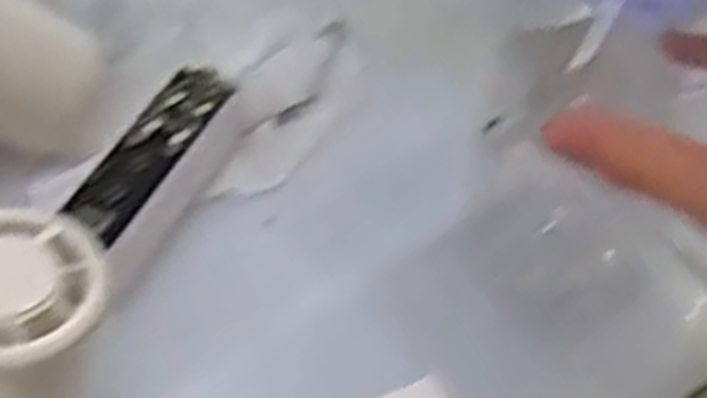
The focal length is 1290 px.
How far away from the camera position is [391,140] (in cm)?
47.2

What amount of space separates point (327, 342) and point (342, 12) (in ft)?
0.477

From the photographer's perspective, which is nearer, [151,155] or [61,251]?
[61,251]

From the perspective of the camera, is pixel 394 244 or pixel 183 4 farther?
pixel 183 4

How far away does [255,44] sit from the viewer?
0.501 meters

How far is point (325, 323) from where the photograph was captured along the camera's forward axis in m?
0.434

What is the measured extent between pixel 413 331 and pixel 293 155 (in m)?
0.084

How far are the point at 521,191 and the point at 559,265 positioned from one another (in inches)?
1.13

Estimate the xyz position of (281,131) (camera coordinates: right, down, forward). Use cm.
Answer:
(-2.7, -2.5, 47.9)

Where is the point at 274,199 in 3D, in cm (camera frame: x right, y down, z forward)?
(-2.8, 0.0, 46.1)

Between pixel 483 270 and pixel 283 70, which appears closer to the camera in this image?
pixel 483 270

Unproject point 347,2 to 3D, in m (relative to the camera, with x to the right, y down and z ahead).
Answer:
(-0.002, -0.078, 0.513)

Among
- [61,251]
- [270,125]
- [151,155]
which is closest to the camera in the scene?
[61,251]

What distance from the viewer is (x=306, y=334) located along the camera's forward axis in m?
0.432

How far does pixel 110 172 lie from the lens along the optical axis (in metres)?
0.423

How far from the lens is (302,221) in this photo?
45.3cm

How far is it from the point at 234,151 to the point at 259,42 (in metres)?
0.054

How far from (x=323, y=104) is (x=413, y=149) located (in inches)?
1.66

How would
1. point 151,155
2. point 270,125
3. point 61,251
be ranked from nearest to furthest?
point 61,251
point 151,155
point 270,125

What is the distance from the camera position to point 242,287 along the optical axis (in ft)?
1.442

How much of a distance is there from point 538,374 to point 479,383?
0.065 feet

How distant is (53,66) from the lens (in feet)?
1.479

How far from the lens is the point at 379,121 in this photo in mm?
479
